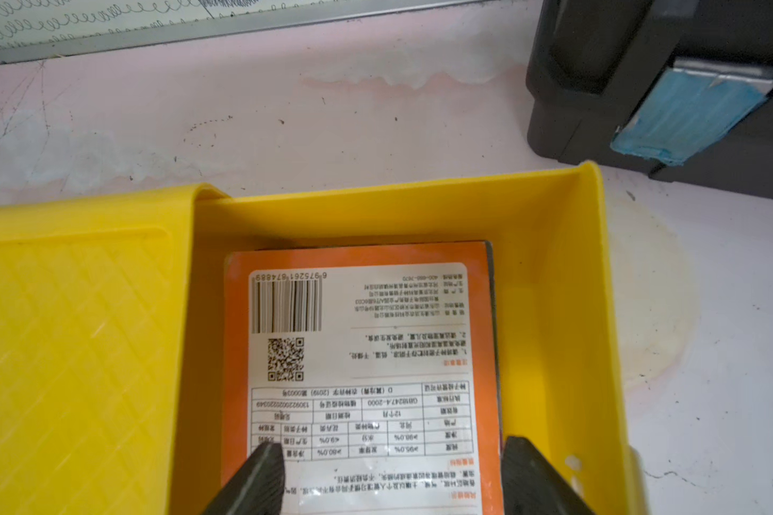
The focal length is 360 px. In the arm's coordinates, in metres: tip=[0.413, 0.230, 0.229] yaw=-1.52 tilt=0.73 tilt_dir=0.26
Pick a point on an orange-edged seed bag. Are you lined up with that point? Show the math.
Orange-edged seed bag: at (365, 385)
Spot straight below the gripper: (415, 423)
Offset right in the picture ~ -0.019 m
Offset up in the picture ~ 0.013 m
Picture right, in the arm's axes = (cos(yaw), sin(yaw)) = (cos(-1.52), sin(-1.52)) = (0.051, -0.999)
Picture up, in the arm's axes = (-sin(yaw), cos(yaw)) = (0.999, 0.051)
Move = offset right * picture right + offset up * picture up = -0.019 * (0.051, -0.999) + 0.013 * (0.999, 0.051) = (0.012, 0.020) m
Target = tip + move = (0.413, 0.230) + (0.012, 0.020) = (0.425, 0.250) m
Distance to move = sqrt(0.012**2 + 0.020**2) = 0.023 m
Lined up (within 0.02 m)? 0.023 >= 0.02, so no
